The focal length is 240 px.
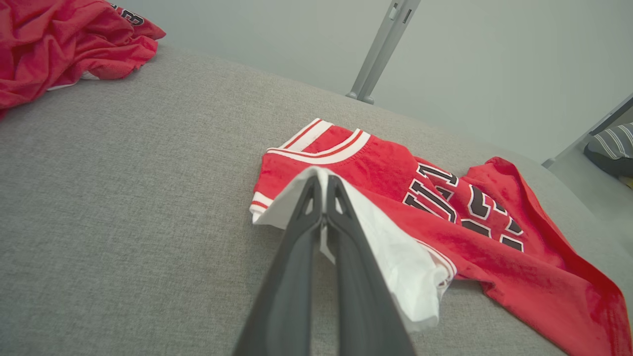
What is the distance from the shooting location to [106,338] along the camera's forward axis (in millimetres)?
121

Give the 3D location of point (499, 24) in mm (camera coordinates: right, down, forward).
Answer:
(497, -395, 628)

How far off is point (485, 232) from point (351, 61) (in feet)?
1.91

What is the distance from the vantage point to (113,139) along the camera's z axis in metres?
0.20

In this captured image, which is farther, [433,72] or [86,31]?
[433,72]

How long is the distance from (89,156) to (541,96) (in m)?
1.12

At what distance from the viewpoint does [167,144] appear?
0.691 ft

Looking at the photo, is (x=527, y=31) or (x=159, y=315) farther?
(x=527, y=31)

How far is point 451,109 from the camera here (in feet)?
2.65

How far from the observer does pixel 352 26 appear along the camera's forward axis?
0.61 m

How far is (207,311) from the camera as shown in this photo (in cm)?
14.3

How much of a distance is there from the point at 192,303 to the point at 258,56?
0.65m

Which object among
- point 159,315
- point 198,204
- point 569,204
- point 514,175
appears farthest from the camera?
point 569,204

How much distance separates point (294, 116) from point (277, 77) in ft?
0.36

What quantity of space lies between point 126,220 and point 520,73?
100.0 centimetres

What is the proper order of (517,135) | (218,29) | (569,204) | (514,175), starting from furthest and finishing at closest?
(517,135), (218,29), (569,204), (514,175)

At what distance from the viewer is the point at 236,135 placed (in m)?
0.24

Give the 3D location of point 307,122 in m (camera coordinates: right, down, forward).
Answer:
(-0.010, -0.060, 0.303)

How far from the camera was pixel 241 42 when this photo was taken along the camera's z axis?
2.049ft

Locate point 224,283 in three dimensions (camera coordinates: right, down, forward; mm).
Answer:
(-59, 73, 155)

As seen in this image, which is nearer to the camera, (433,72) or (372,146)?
(372,146)

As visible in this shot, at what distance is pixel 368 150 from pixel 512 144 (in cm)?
97.8

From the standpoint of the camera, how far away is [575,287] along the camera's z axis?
215mm
